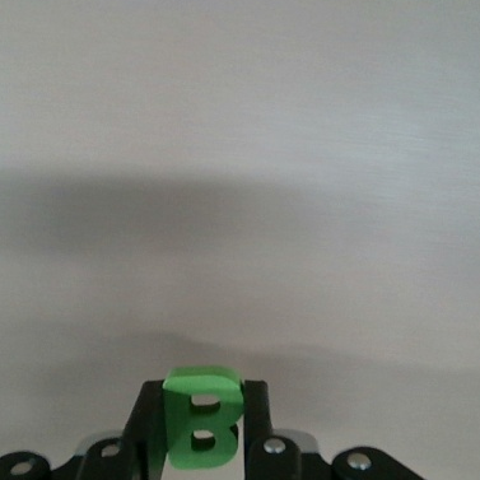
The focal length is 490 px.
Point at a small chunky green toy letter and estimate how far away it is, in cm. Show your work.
Pixel: (201, 396)
Edge pixels: (203, 367), (203, 467)
Size in pixels = 467 - 367 = 100 px
Actual size ≈ 3.1 cm
Distance = focal length × actual size / size in pixels = 490 × 3.1 / 100 = 15.2 cm
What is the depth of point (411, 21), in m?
0.186
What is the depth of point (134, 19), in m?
0.189
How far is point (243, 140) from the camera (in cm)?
19.2
